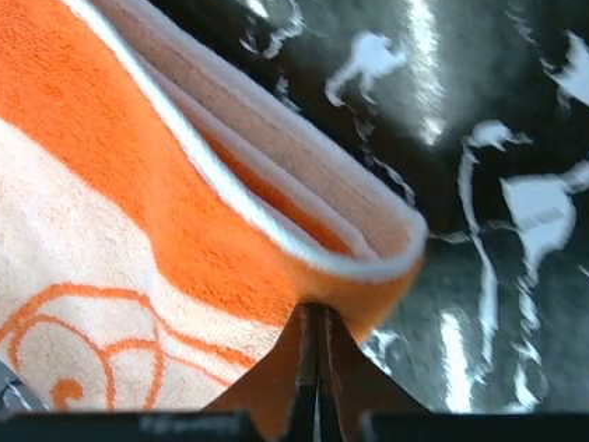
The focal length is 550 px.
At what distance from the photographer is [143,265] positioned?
0.17 m

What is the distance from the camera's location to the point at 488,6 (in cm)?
10.0

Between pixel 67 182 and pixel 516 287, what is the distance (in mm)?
133

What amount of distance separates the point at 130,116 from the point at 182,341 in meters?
0.07

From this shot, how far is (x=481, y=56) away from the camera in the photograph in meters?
0.10

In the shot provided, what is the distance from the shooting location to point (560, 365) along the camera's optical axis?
0.434 feet

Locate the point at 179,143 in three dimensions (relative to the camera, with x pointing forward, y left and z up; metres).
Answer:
(0.133, 0.027, 0.018)

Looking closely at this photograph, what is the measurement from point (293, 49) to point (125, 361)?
0.13m

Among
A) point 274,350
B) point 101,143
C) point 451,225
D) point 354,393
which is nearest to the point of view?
point 354,393

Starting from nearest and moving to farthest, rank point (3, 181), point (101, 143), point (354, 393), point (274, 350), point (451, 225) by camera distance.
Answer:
point (354, 393), point (274, 350), point (451, 225), point (101, 143), point (3, 181)

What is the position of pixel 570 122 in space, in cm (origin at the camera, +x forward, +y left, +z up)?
(10.2, -5.2, 1.9)

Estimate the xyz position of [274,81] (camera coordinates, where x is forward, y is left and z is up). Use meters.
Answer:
(0.133, 0.005, 0.033)

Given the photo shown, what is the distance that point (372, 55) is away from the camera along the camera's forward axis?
0.12 metres

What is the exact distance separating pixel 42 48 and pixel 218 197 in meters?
0.06

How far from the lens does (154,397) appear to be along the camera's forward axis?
20.1 cm

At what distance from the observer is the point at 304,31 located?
12.2cm

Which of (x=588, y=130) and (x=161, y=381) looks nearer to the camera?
(x=588, y=130)

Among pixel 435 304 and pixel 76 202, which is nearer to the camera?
pixel 435 304

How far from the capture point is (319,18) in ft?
0.39

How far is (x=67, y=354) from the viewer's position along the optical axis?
21.6 centimetres

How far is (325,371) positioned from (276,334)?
0.180 ft

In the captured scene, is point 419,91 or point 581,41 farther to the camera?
point 419,91
